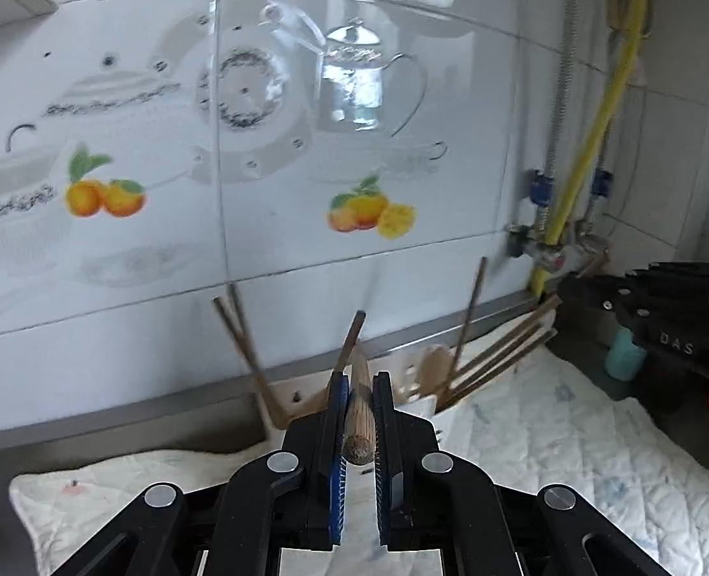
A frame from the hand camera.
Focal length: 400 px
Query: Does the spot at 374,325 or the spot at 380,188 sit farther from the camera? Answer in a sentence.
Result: Measured from the camera, the farther of the spot at 374,325 and the spot at 380,188 is the spot at 374,325.
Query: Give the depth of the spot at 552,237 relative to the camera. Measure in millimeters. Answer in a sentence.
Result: The photo places the spot at 552,237 at a depth of 538 mm.
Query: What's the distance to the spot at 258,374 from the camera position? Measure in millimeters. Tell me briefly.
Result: The spot at 258,374 sits 330 mm from the camera.
